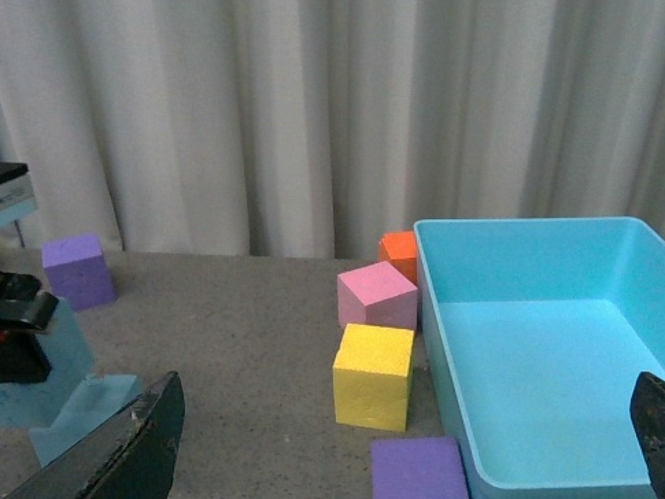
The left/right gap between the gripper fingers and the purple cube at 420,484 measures 0.034 m right.
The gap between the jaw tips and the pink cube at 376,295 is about 0.414 m.
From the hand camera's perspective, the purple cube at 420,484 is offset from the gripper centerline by 0.219 m down.
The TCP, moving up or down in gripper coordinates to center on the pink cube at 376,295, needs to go 0.213 m down.
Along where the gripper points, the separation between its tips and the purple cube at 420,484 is 0.149 m.
